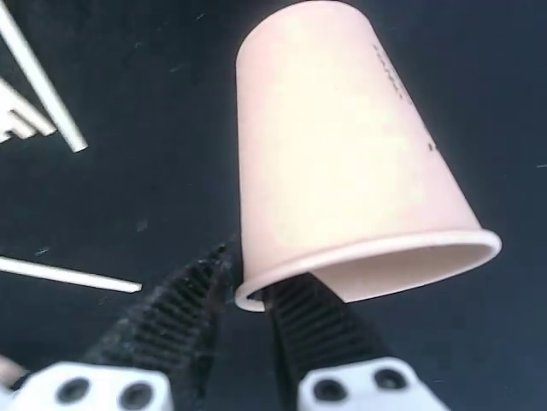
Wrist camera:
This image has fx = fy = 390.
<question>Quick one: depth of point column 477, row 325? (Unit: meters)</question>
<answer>0.320m</answer>
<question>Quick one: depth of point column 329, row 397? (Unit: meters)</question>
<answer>0.077m</answer>
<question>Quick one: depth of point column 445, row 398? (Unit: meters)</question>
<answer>0.340m</answer>
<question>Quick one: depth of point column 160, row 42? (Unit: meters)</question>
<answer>0.223m</answer>
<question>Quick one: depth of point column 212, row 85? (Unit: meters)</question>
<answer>0.234m</answer>
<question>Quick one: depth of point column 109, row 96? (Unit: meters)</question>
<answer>0.227m</answer>
